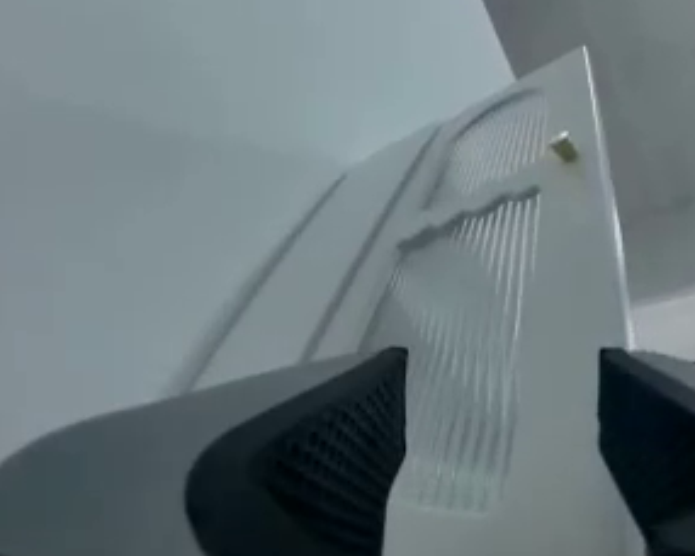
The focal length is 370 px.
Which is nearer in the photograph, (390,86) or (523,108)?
(523,108)

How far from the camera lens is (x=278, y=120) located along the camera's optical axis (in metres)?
0.71

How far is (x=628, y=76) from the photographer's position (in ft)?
10.10

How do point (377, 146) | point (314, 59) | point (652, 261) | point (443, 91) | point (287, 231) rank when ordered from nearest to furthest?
point (287, 231) → point (314, 59) → point (377, 146) → point (443, 91) → point (652, 261)

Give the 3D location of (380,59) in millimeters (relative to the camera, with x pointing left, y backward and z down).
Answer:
(-58, -943, -613)

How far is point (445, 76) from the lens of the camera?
46.49 inches

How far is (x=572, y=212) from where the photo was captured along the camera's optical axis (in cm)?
23.8

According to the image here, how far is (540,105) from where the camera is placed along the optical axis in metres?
0.38

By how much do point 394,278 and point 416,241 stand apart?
0.05 meters

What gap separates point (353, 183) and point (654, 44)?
4552mm

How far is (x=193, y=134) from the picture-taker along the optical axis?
0.60 metres

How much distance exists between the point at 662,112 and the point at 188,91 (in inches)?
202.29

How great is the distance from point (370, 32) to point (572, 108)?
0.83 m

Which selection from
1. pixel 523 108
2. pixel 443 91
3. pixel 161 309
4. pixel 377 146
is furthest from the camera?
pixel 443 91

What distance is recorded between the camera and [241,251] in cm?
63.8

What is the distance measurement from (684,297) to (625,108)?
3.55m

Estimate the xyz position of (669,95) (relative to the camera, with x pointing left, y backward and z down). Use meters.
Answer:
(-3.815, -2.907, -2.108)

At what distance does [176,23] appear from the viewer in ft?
1.92

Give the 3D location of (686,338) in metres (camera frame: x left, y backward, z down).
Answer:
(-5.913, -4.992, 1.568)

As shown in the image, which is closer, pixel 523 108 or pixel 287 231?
pixel 523 108

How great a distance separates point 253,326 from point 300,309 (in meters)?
0.10

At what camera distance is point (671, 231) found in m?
4.22

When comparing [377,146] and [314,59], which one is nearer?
[314,59]
